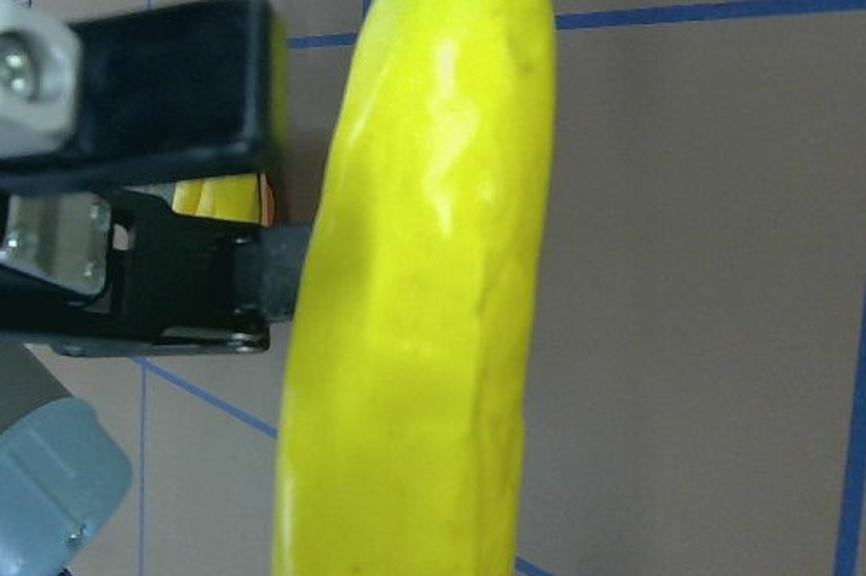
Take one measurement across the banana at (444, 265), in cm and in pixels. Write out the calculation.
Actual size ≈ 3.8 cm
Opposite edges: (308, 253), (536, 274)
Size in pixels = sqrt((536 - 308)^2 + (274 - 253)^2) = 229 px
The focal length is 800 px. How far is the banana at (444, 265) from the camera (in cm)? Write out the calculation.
Distance from the camera = focal length * actual size / size in pixels = 800 * 3.8 / 229 = 13.3 cm
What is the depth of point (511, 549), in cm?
13.4
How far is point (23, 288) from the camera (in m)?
0.167
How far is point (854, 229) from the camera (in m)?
0.423
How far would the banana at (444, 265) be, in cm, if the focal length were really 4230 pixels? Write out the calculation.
Distance from the camera = focal length * actual size / size in pixels = 4230 * 3.8 / 229 = 70.2 cm
